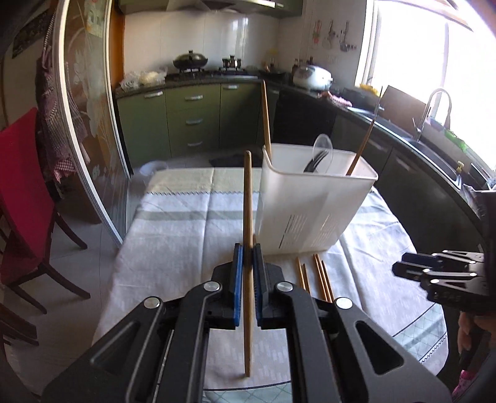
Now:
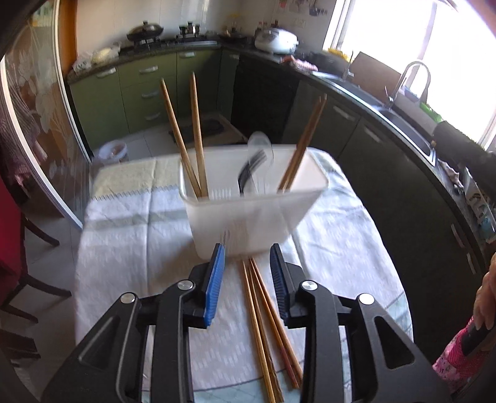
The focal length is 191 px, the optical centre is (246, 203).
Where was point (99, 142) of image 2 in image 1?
[140, 161]
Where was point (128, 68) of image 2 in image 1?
[174, 94]
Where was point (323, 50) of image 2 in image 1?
[355, 86]
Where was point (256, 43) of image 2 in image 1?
[294, 79]
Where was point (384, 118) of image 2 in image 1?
[414, 148]
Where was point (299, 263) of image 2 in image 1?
[347, 265]
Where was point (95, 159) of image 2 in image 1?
[134, 176]
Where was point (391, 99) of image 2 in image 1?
[419, 130]
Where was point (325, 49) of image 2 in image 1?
[356, 84]
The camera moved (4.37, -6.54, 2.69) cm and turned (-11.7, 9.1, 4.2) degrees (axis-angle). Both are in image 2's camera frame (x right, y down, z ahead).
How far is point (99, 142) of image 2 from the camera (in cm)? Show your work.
Same point in image 1: (140, 161)
Lens distortion: too large to triangulate
Estimated depth ≈ 123.2 cm
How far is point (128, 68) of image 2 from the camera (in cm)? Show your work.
Same point in image 1: (174, 94)
Lens distortion: too large to triangulate
Estimated depth ≈ 93.8 cm
